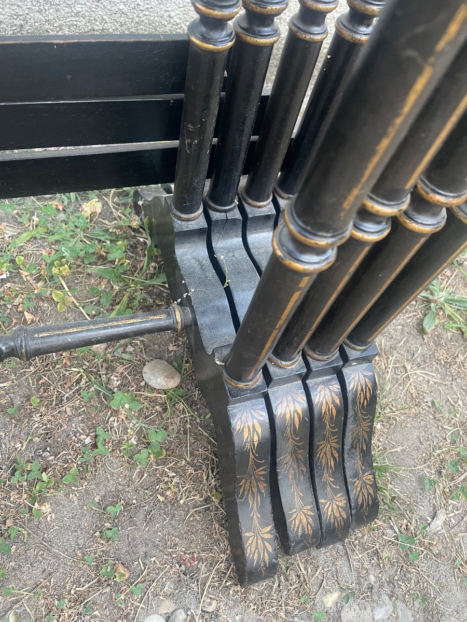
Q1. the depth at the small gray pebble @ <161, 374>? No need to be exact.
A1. 0.69 m

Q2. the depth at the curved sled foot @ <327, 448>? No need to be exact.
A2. 0.62 m

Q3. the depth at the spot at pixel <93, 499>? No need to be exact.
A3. 0.63 m

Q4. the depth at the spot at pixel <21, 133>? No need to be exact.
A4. 0.57 m

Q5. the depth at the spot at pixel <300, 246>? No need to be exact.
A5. 0.44 m

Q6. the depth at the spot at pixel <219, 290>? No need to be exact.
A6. 0.62 m

